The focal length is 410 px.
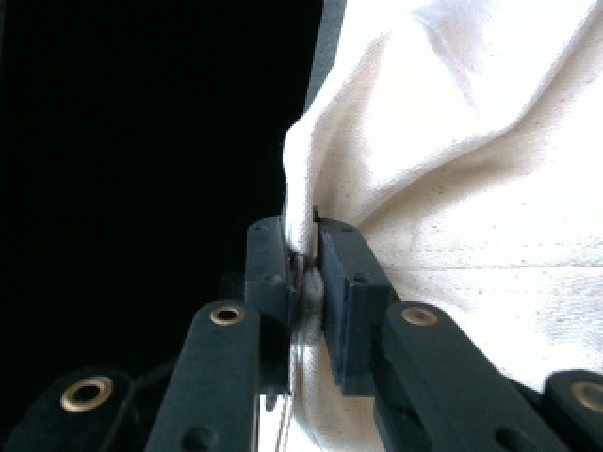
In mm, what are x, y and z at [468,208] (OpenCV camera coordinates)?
(64, -7, 165)

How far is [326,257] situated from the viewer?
0.097 metres

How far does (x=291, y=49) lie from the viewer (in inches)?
47.13

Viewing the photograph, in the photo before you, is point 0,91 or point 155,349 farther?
point 155,349

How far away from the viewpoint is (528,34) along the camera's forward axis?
14.6 centimetres

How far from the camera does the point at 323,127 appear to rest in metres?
0.113

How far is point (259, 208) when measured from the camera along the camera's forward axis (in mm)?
1257

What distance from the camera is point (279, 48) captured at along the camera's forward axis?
3.858ft

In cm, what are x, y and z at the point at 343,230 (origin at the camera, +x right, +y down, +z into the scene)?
(1.1, 0.1, 11.0)

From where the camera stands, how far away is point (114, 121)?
98.2 cm

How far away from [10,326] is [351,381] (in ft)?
3.784

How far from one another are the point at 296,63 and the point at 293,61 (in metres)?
0.014

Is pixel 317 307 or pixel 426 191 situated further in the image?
pixel 426 191

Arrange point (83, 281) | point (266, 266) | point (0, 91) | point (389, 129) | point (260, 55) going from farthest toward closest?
point (260, 55) → point (83, 281) → point (0, 91) → point (389, 129) → point (266, 266)

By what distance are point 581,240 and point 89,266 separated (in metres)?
1.098

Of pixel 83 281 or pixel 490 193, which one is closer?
pixel 490 193

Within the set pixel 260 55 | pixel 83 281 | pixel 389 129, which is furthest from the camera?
pixel 260 55

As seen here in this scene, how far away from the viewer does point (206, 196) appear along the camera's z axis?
1159 millimetres

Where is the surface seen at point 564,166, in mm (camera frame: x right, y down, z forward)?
(91, -21, 150)

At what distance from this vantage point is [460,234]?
0.545 feet

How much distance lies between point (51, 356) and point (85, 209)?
1.331 feet

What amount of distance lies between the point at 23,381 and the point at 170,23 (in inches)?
39.22

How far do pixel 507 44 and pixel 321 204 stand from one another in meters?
0.090
